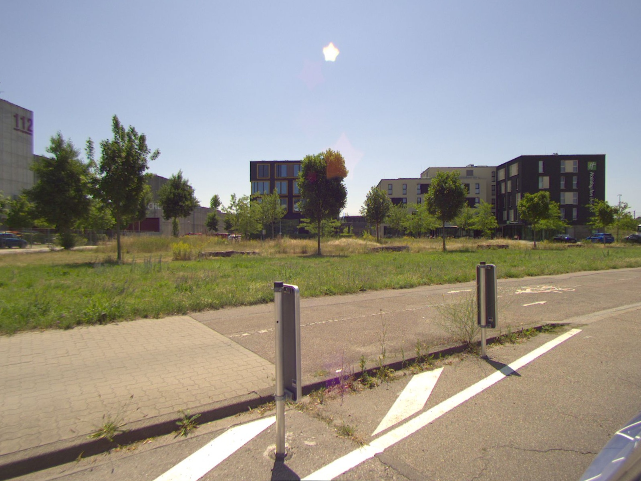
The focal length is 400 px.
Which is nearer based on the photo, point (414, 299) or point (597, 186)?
point (414, 299)

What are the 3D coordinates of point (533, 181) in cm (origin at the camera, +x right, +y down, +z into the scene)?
(4136, -1096, 7845)

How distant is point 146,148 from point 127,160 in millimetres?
1479

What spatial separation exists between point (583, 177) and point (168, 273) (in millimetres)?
86423

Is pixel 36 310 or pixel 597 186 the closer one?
pixel 36 310

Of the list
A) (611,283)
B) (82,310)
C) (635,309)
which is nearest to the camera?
(82,310)

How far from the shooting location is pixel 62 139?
104 feet

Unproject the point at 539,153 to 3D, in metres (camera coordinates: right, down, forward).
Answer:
(42.47, -16.27, 78.35)

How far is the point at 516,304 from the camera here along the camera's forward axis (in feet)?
26.7

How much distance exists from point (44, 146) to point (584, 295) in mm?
37002

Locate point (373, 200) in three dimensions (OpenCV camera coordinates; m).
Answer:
(6.22, -4.54, 46.58)

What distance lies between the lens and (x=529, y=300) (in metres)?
8.63

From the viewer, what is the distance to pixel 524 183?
78.7 metres

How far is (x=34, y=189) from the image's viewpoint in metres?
30.3

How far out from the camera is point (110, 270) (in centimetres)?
1413

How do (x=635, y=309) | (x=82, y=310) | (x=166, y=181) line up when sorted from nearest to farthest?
(x=82, y=310) < (x=635, y=309) < (x=166, y=181)

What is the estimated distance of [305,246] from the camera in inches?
1143

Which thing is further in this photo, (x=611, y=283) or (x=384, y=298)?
(x=611, y=283)

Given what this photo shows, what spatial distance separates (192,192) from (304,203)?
31.6 meters

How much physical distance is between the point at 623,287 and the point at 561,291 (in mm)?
2288

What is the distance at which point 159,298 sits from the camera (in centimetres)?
771

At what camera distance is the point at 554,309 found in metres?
7.80

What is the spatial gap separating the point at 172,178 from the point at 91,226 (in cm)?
1343
